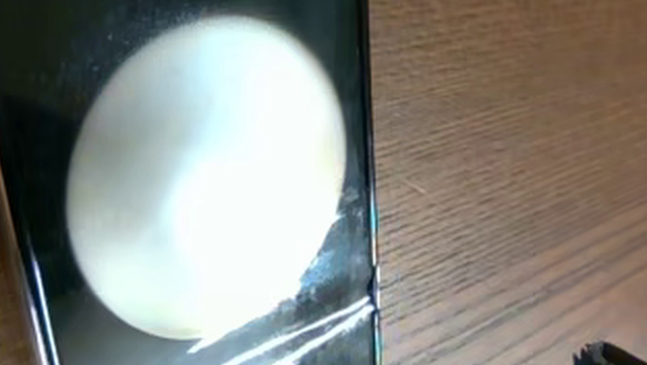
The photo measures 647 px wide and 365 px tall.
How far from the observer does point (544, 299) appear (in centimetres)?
21.6

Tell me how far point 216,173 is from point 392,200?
59 mm

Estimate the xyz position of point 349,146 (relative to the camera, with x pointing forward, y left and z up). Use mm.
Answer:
(130, -5, 7)

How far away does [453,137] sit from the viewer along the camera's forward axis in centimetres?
16.7

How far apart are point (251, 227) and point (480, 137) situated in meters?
0.080

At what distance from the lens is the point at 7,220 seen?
0.092 metres

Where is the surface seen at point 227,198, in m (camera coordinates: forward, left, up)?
(0.113, 0.016, -0.003)

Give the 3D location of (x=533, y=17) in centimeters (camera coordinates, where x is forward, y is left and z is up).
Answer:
(17.9, -5.5, 4.3)

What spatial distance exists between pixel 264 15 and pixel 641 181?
0.183 m

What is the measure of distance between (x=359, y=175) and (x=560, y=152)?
0.307ft

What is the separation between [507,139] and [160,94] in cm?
11.0

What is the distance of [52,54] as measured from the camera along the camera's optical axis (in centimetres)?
8.9

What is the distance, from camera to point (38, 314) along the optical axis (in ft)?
0.321

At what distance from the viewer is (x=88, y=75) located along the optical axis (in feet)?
0.303

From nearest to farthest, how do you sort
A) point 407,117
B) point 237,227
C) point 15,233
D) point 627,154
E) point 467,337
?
point 15,233 < point 237,227 < point 407,117 < point 467,337 < point 627,154

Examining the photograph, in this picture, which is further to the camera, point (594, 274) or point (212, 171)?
point (594, 274)

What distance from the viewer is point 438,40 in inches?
6.13

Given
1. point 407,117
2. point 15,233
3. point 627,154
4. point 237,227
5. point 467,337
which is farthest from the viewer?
point 627,154

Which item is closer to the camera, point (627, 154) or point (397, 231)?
point (397, 231)

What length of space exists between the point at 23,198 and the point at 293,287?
55mm

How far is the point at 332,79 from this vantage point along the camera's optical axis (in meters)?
0.123

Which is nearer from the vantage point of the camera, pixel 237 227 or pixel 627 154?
pixel 237 227

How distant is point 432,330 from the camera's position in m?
0.180
